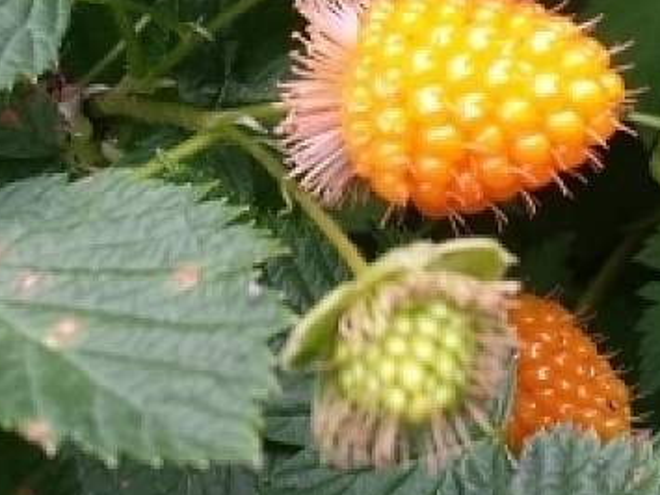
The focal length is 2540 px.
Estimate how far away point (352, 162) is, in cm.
17.7
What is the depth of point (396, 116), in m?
0.172
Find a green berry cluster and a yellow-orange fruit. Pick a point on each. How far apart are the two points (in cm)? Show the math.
Green berry cluster: at (409, 361), depth ≈ 16.4 cm
Yellow-orange fruit: at (471, 95), depth ≈ 17.0 cm
Offset across the image ≈ 1.7 cm
Depth offset = 17.0 − 16.4 = 0.6 cm
Distance = √(offset across the image² + depth offset²) = √(1.7² + 0.6²) = 1.8 cm
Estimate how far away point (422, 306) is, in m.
0.166
